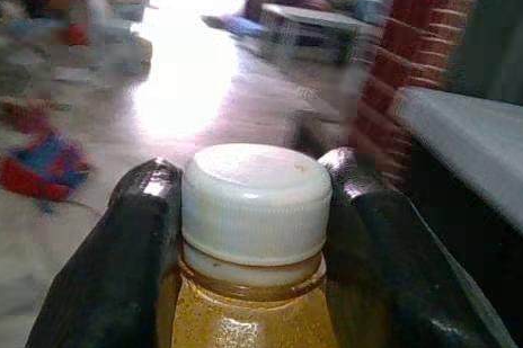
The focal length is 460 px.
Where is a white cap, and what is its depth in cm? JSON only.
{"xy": [256, 201], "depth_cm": 7.6}
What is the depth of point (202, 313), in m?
0.085
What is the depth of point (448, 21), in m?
0.569
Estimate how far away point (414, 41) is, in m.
0.613
